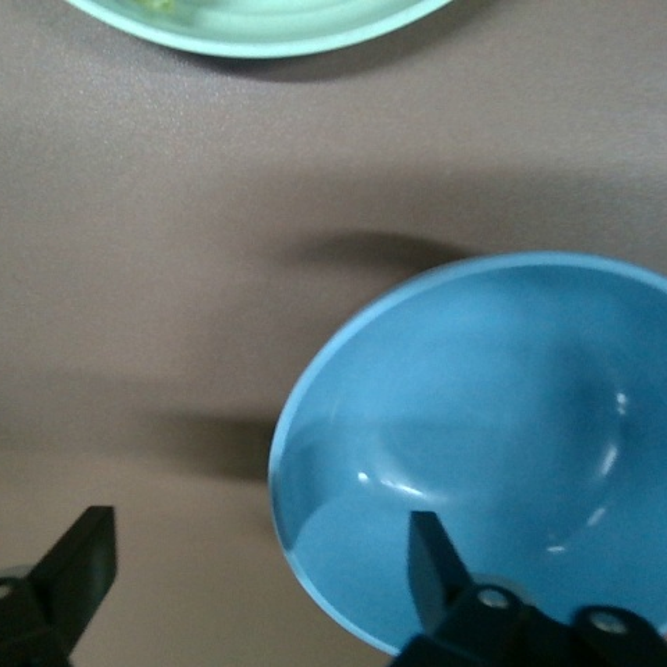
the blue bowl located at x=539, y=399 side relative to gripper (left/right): right
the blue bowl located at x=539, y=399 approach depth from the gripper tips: 26 mm
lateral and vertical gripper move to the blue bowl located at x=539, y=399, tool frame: right: 95 mm and up: 39 mm
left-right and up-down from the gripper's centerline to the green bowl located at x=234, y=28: left: 7 mm and up: 151 mm
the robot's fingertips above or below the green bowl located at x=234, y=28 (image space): below
